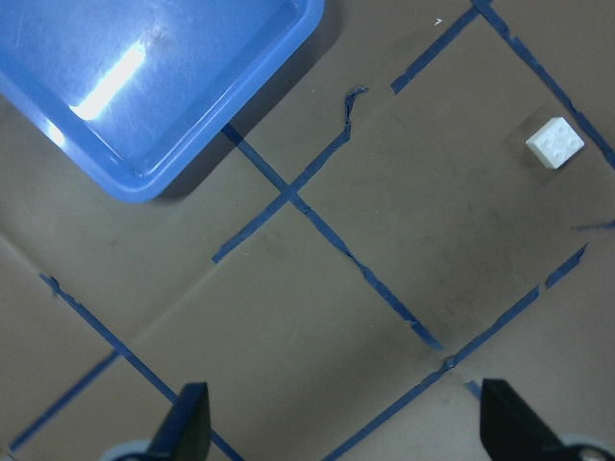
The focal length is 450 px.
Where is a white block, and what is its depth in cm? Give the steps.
Position in the image: (555, 141)
Opposite edges: (541, 127), (568, 158)
Apparent size = √((568 − 541)² + (158 − 127)²) = 41 px
Actual size ≈ 3.6 cm
Depth = focal length × actual size / apparent size = 450 × 3.6 / 41 = 39.5 cm
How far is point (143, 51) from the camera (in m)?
0.411
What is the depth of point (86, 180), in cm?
43.5
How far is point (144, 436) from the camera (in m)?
0.482
